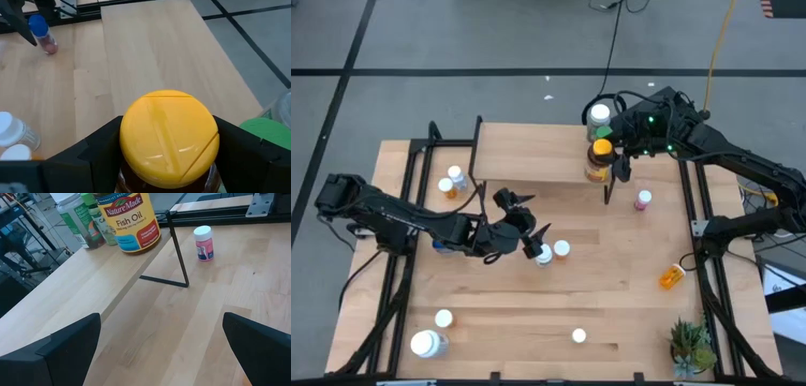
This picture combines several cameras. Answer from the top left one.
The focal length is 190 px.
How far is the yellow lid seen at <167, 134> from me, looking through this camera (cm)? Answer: 8.3 centimeters
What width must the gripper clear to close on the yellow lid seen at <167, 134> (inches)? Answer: 1.8 inches
